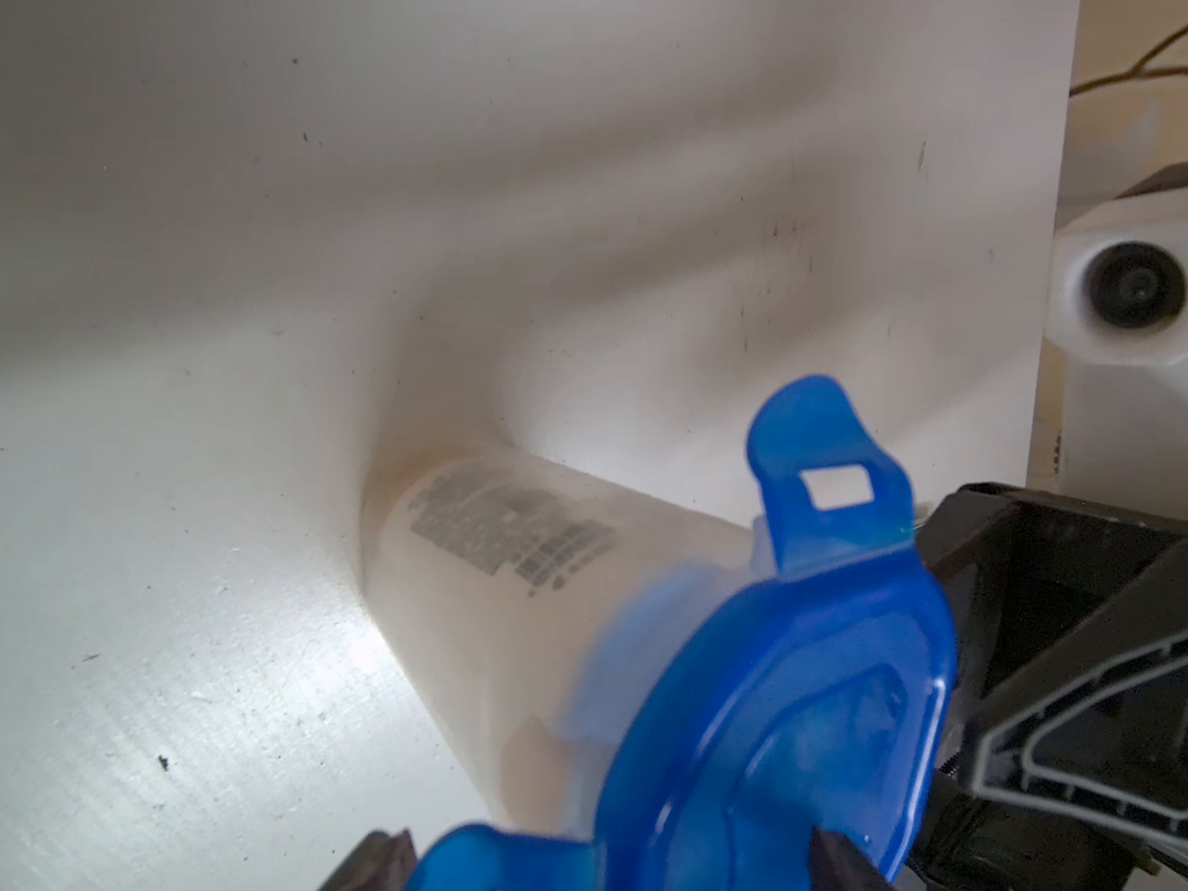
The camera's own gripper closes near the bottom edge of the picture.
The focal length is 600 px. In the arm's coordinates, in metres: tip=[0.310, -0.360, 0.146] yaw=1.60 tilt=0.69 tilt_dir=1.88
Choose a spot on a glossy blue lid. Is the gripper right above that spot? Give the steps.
Glossy blue lid: pixel (784, 727)
Spot straight below the gripper: (605, 861)
Offset right in the picture: about 0.022 m
Offset up in the picture: about 0.022 m
Picture right, in the arm's axes = (cos(yaw), sin(yaw)) = (cos(1.60), sin(1.60)) = (-0.029, 1.000)
Picture up, in the arm's axes = (-sin(yaw), cos(yaw)) = (-1.000, -0.029)
Move = offset right * picture right + offset up * picture up = 0.022 * (-0.029, 1.000) + 0.022 * (-1.000, -0.029) = (-0.023, 0.021) m
Target = tip + move = (0.310, -0.360) + (-0.023, 0.021) = (0.287, -0.339) m
Distance to move = sqrt((-0.023)^2 + 0.021^2) = 0.031 m
Lined up (within 0.02 m)? 0.031 >= 0.02, so no
